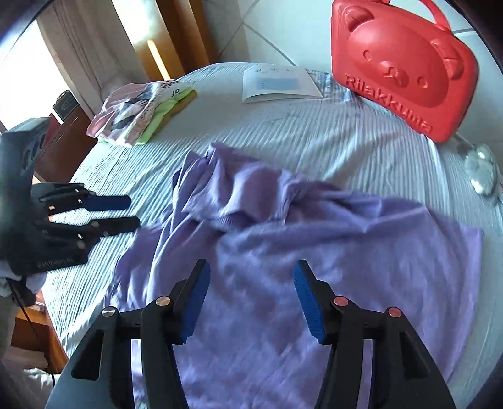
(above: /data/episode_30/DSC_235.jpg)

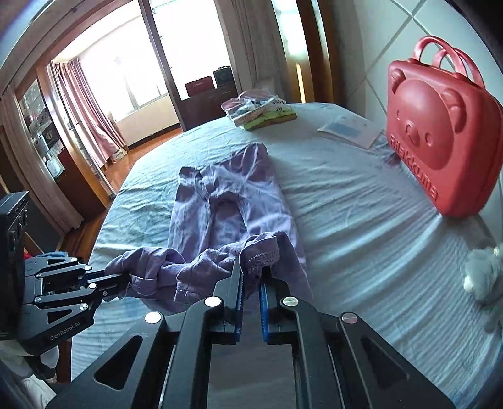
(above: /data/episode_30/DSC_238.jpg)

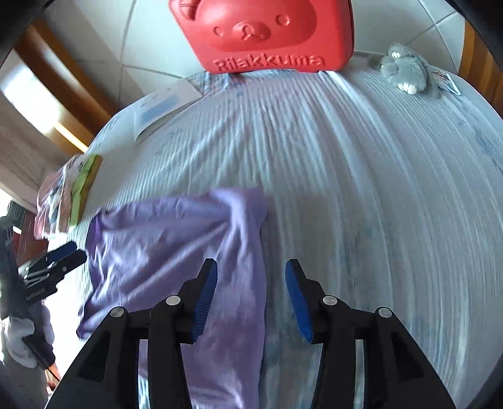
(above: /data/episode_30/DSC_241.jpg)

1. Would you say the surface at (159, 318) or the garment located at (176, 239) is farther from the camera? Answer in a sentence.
Depth comparison of the surface at (159, 318) and the garment located at (176, 239): the farther is the garment located at (176, 239).
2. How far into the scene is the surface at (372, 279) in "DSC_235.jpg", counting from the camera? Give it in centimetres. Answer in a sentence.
The surface at (372, 279) in "DSC_235.jpg" is at a depth of 16.8 cm.
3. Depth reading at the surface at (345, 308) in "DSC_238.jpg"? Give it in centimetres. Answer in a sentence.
The surface at (345, 308) in "DSC_238.jpg" is at a depth of 18.8 cm.
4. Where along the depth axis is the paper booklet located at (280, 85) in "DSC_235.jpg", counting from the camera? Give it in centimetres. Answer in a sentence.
Seen from the camera, the paper booklet located at (280, 85) in "DSC_235.jpg" lies at a depth of 35.3 cm.
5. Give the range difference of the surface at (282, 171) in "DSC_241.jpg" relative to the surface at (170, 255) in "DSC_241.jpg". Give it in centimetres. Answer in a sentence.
The surface at (282, 171) in "DSC_241.jpg" is more remote from the camera than the surface at (170, 255) in "DSC_241.jpg" by 2.9 cm.
